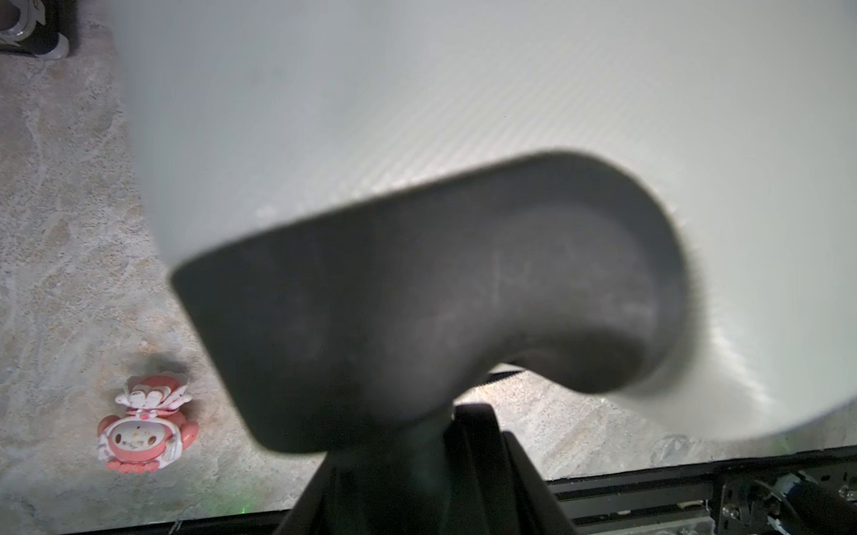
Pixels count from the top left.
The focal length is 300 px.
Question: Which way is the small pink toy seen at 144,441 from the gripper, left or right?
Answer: left

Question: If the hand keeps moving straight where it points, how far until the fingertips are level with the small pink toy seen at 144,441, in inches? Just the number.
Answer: 2.8

